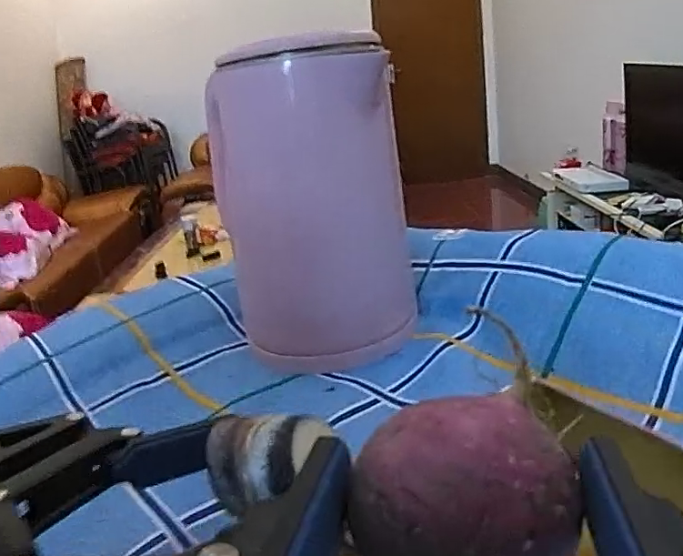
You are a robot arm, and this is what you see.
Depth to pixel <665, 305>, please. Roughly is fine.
The depth is 32 cm.
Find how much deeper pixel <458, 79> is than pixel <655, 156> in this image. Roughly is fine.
Approximately 234 cm.
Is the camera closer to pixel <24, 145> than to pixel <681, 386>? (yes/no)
no
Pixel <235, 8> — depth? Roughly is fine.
400 cm, roughly.
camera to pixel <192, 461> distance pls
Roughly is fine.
Roughly 19 cm from the viewpoint.
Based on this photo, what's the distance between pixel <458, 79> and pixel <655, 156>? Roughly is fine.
Approximately 261 cm.
